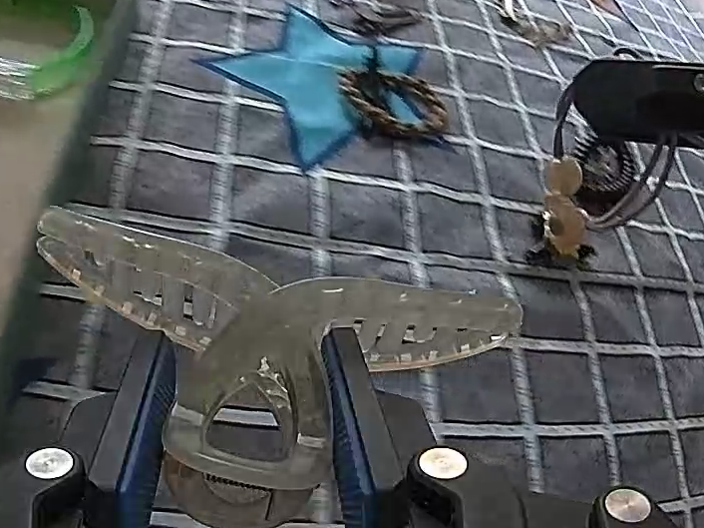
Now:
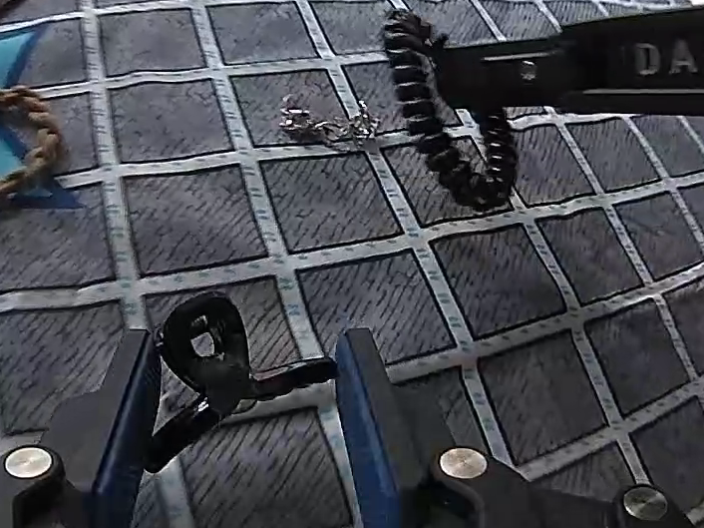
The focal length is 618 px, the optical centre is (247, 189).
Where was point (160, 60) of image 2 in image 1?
[490, 90]
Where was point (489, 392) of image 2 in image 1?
[647, 305]
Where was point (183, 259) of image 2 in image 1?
[511, 194]
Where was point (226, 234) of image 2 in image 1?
[530, 189]
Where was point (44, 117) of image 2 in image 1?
[437, 100]
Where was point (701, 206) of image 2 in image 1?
out of view
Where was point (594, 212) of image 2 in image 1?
out of view
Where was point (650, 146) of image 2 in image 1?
out of view
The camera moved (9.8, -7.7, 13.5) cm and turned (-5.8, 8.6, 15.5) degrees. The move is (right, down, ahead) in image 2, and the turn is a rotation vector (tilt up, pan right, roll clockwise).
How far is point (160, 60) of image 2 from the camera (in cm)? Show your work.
Match in image 1: (490, 90)
Lens distortion: too large to triangulate
Depth ≈ 21.7 cm
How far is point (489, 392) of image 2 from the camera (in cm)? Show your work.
Match in image 1: (647, 305)
Lens distortion: too large to triangulate
Depth ≈ 15.7 cm
